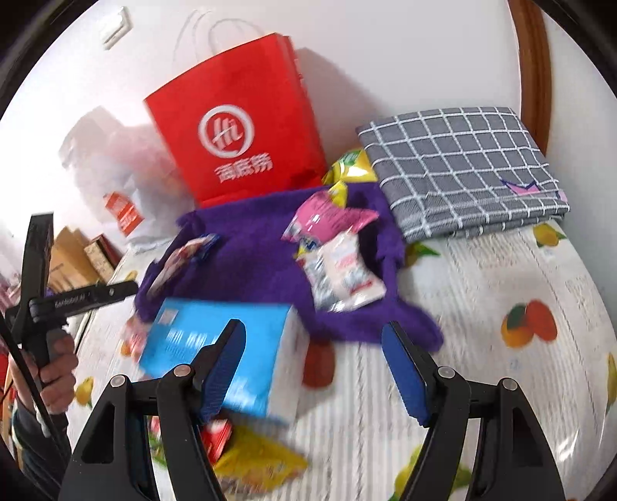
Input: Let me know the depth of the folded grey checked cloth at [463, 166]. Measure in mm. Reply in plain English.
Output: Along the camera's viewing axis, the folded grey checked cloth at [463, 166] is 280 millimeters out.
Input: Give me the range from the camera to the blue box at [262, 347]. Measure in mm. Reply in plain English.
Output: In camera coordinates, the blue box at [262, 347] has a depth of 161 millimeters.
Input: Find the distance between the yellow pack at [258, 459] and the camera. Measure in mm. Reply in plain English.
Output: The estimated depth of the yellow pack at [258, 459] from the camera is 128 millimeters.
Input: How far into the scene is the point at [353, 95], counting from the camera? Measure in mm. Reply in plain English.
Output: Relative to the camera, the point at [353, 95] sits at a depth of 333 millimeters.
Input: Compute the depth of the point at [356, 250] in camera coordinates. Measure in mm. Reply in plain English.
Output: The camera sees the point at [356, 250] at a depth of 219 millimeters.
Input: Let me check the distance from the folded grey checked cloth at [463, 166] to the yellow pack at [258, 459]. Measure in mm. Reply in plain English.
Output: Going straight from the folded grey checked cloth at [463, 166] to the yellow pack at [258, 459] covers 419 millimeters.
Input: Distance to the point at [250, 278] exceeds distance to the point at [318, 274] by how much? Measure in mm. Reply in plain English.
Output: The range offset of the point at [250, 278] beyond the point at [318, 274] is 59 millimeters.
Input: Estimate how far from the lens the point at [400, 362] is. Measure in mm. Reply in plain English.
Output: From where the picture was taken, the point at [400, 362] is about 88 millimeters away.
